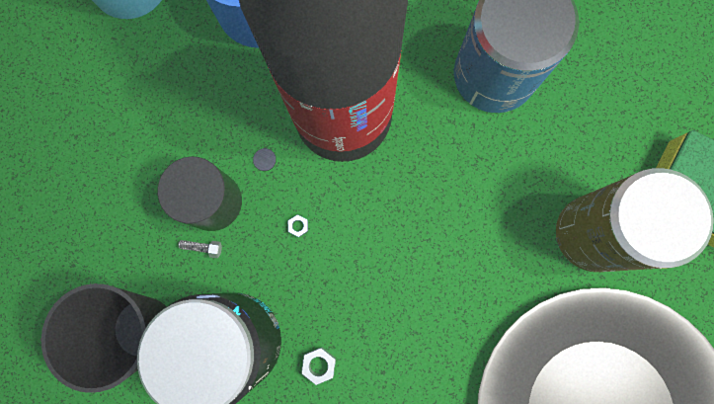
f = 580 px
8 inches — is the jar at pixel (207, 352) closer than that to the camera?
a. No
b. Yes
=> a
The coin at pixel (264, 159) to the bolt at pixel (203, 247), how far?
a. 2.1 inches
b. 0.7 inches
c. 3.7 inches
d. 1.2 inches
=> c
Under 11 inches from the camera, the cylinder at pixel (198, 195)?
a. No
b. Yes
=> a
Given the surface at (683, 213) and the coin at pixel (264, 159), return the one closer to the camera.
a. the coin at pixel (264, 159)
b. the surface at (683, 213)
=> b
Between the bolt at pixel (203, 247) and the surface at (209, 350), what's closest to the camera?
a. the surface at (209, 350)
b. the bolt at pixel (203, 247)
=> a
